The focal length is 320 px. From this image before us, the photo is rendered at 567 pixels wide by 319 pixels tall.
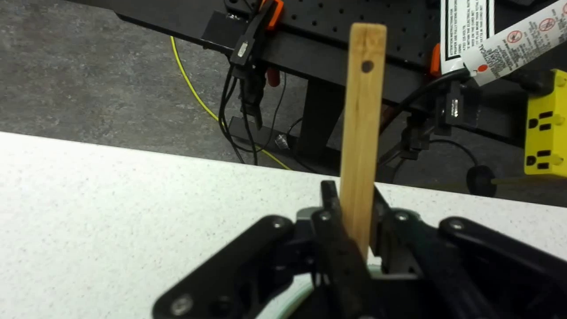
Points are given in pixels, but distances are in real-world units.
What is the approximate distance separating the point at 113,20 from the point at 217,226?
1.297 metres

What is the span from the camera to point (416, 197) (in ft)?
1.033

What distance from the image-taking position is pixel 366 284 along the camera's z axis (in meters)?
0.084

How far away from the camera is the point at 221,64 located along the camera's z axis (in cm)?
124.7

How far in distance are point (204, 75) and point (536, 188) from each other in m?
1.282

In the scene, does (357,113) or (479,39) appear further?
(479,39)

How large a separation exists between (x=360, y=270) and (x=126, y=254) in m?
0.280

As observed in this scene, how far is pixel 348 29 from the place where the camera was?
1.230ft

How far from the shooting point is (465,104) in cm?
36.6

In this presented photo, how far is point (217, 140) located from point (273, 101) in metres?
0.254

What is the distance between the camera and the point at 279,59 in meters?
0.380

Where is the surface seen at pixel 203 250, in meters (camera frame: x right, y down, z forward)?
(-0.076, 0.085, 0.304)

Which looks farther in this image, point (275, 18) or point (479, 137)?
point (479, 137)

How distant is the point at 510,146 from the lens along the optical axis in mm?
1203

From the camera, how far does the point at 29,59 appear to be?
1.246 meters

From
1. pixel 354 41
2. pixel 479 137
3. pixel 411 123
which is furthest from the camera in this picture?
pixel 479 137

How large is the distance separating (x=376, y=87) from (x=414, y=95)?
24.6cm

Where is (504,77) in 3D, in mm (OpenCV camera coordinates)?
(218, -82, 322)

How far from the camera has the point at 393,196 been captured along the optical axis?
0.315m

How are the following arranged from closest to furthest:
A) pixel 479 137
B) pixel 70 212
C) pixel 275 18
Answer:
pixel 70 212 → pixel 275 18 → pixel 479 137

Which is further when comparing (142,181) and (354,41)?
(142,181)

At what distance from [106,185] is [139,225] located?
5.2cm

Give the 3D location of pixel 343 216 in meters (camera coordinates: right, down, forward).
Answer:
(0.025, 0.024, 0.137)
